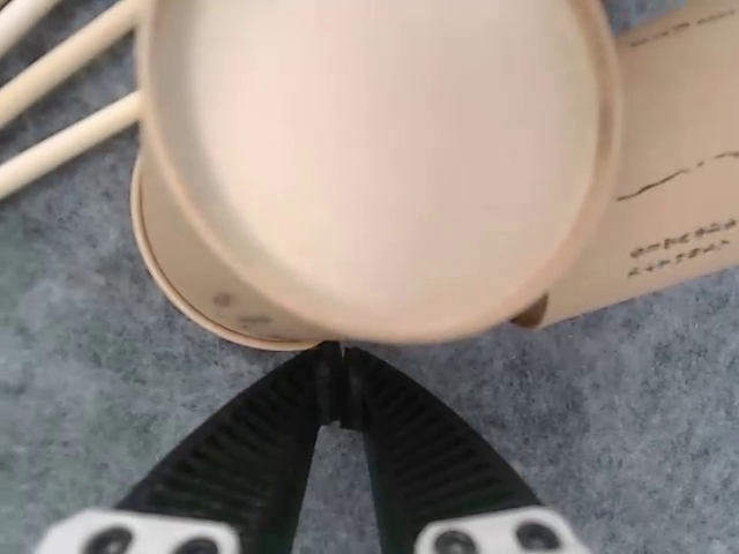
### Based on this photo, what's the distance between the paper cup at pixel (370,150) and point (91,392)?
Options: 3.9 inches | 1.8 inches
3.9 inches

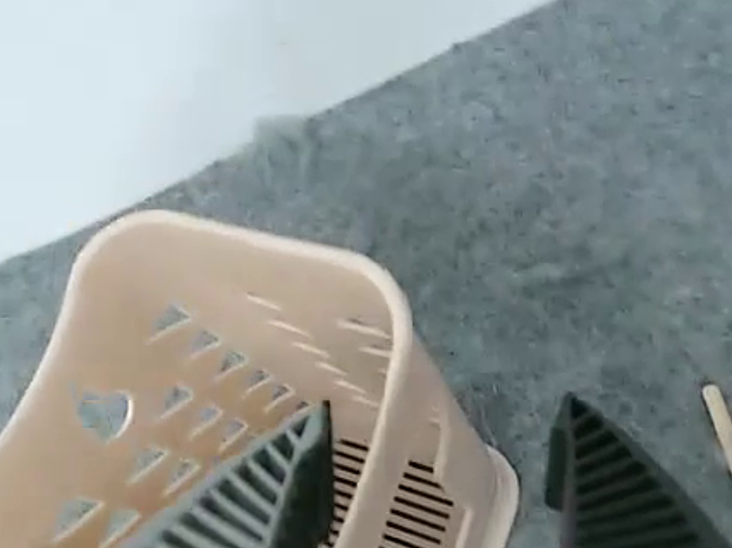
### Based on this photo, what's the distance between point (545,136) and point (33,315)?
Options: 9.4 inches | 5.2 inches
9.4 inches

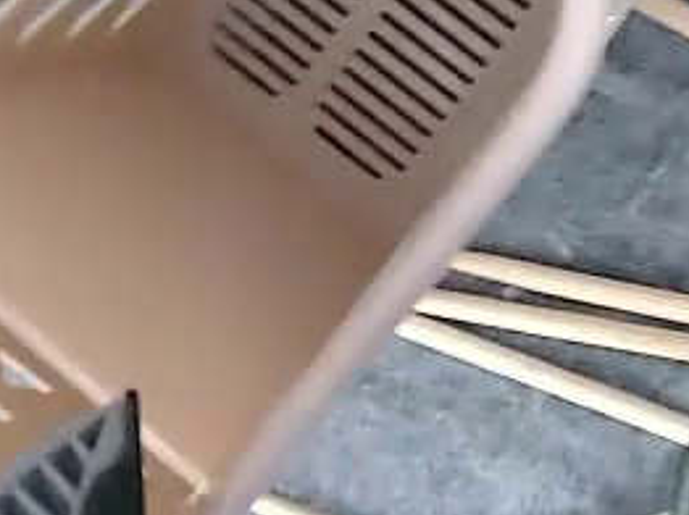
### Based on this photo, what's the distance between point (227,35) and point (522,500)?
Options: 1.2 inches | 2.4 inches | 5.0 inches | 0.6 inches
5.0 inches

